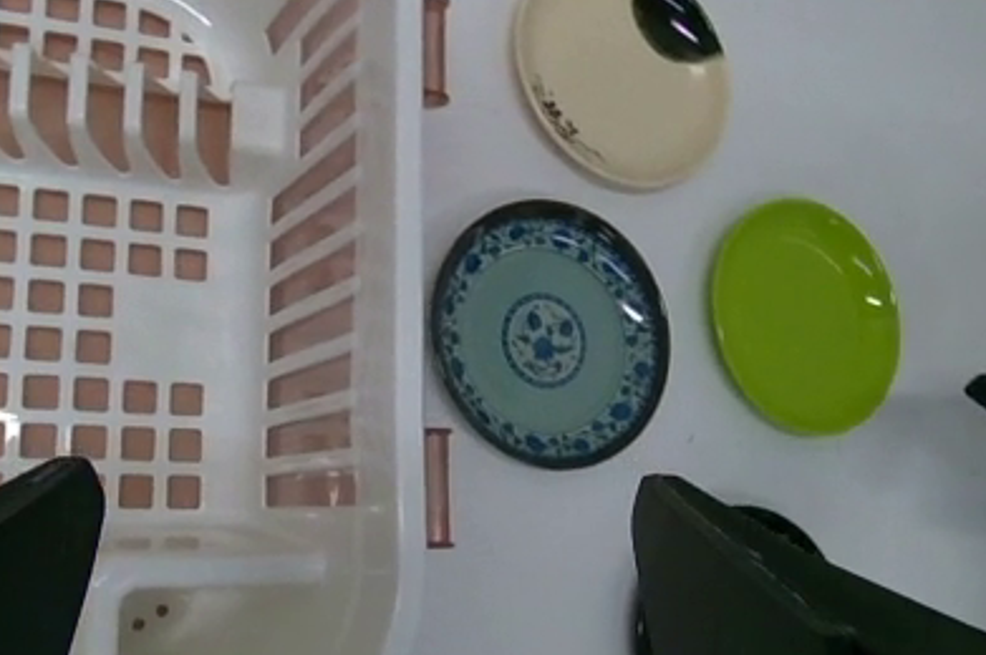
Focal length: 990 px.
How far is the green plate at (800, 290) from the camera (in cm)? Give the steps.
Real size ≈ 15.1 cm
Edge pixels: (786, 199), (825, 435)
Size in the image = √((825 - 786)² + (435 - 199)²) = 239 px
Depth = focal length · real size / size in the image = 990 · 15.1 / 239 = 62.5 cm
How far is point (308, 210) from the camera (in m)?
0.427
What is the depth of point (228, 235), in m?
0.487
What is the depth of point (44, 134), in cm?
43.3
